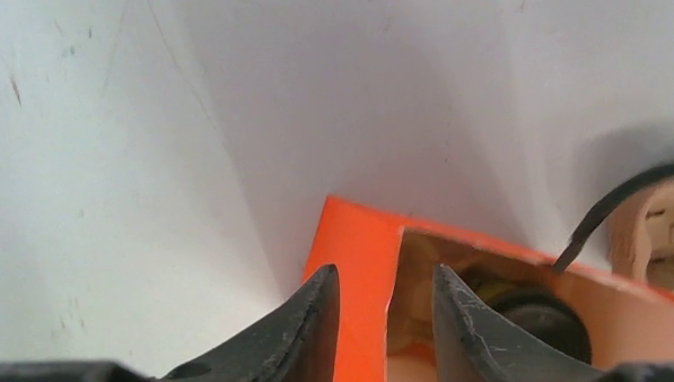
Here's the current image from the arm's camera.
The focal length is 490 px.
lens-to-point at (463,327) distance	9.1 cm
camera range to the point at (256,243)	41.3 cm
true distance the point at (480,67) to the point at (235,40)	20.9 cm
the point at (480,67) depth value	42.5 cm
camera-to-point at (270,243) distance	41.4 cm
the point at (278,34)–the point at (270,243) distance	17.1 cm
